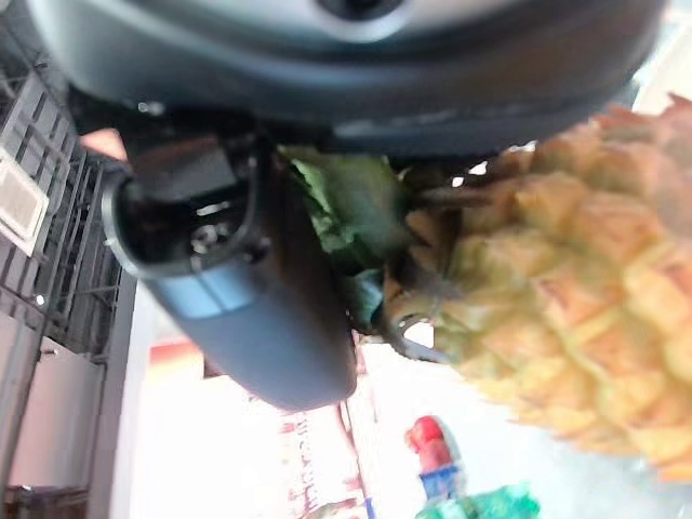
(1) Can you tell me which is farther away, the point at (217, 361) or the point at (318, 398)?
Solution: point at (318, 398)
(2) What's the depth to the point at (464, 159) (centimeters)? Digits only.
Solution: 8
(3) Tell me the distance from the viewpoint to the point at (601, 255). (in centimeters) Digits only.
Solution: 6
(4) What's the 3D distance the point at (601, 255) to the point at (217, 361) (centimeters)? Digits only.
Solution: 8
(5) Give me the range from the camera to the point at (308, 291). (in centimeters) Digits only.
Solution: 7
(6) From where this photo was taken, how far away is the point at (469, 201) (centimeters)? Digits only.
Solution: 8
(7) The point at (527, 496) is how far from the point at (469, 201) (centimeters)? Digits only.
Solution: 50
